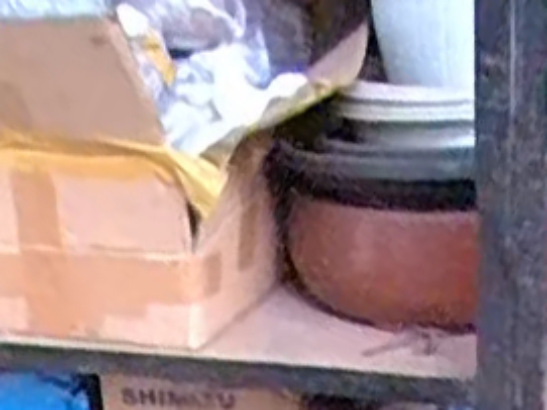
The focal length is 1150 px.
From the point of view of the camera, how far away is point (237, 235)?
1.129 metres

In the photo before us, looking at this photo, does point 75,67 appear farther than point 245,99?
No

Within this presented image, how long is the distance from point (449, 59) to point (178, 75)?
0.836 feet

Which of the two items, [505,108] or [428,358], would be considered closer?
[505,108]

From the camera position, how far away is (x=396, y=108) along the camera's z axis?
3.509ft

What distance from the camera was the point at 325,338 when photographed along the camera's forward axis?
3.522 ft

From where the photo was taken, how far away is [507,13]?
900mm

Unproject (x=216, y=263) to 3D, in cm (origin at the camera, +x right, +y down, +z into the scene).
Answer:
(-5.4, 5.6, 109.8)

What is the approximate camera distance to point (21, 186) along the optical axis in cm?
108.5

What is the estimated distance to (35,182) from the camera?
1.075m

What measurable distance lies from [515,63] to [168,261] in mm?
368

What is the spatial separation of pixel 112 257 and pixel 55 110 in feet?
0.477

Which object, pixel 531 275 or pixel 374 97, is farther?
pixel 374 97

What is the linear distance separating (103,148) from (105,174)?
1.07 inches

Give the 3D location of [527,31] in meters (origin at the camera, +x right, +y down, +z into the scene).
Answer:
(0.194, -0.132, 0.884)

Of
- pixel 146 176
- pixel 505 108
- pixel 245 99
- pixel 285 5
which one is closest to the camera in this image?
pixel 505 108

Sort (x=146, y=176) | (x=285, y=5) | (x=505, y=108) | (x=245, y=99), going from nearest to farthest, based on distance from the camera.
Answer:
(x=505, y=108)
(x=146, y=176)
(x=245, y=99)
(x=285, y=5)

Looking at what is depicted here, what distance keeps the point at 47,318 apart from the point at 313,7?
1.548 ft

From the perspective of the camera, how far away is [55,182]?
106.5 centimetres

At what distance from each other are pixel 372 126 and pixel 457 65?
9.6 centimetres

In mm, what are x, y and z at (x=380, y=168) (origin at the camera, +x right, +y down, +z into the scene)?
(98, -33, 1058)

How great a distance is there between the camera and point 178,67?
1.105 meters

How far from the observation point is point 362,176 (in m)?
1.066
